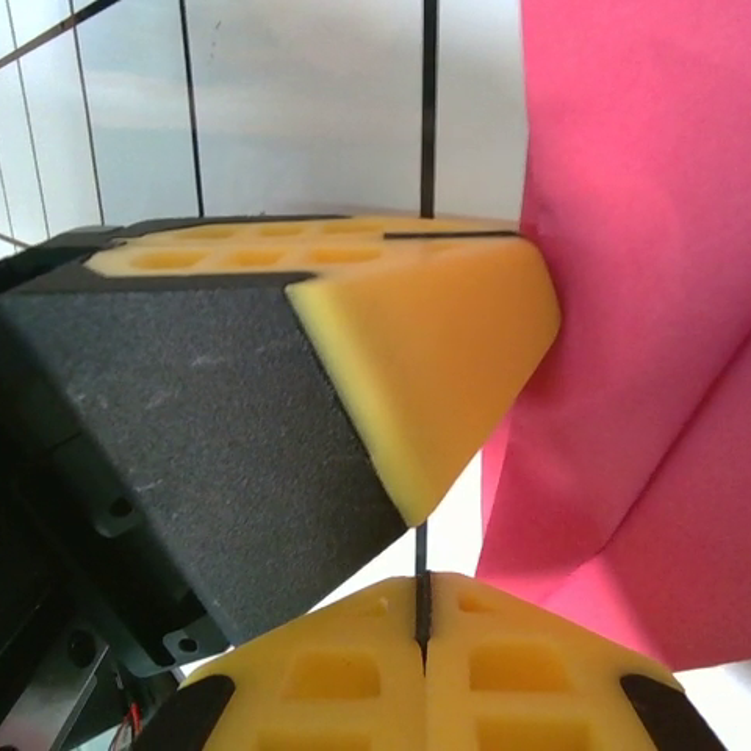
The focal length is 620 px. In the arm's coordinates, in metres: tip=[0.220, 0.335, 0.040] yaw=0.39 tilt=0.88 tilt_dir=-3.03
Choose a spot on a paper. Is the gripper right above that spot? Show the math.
Paper: pixel (725, 391)
Going straight down, the gripper lands at: (531, 552)
Gap right in the picture ≈ 0.029 m
Gap up in the picture ≈ 0.034 m
Picture right, in the arm's axes = (cos(yaw), sin(yaw)) = (cos(0.39), sin(0.39)) = (0.925, 0.380)
Picture up, in the arm's axes = (-sin(yaw), cos(yaw)) = (-0.380, 0.925)
Move = gap right · picture right + gap up · picture up = 0.029 · (0.925, 0.380) + 0.034 · (-0.380, 0.925) = (0.014, 0.042) m
Goal = tip + move = (0.220, 0.335) + (0.014, 0.042) = (0.234, 0.377) m
Length of the move = √(0.014² + 0.042²) = 0.044 m
Lined up (within 0.02 m)? 0.044 ≥ 0.02, so no
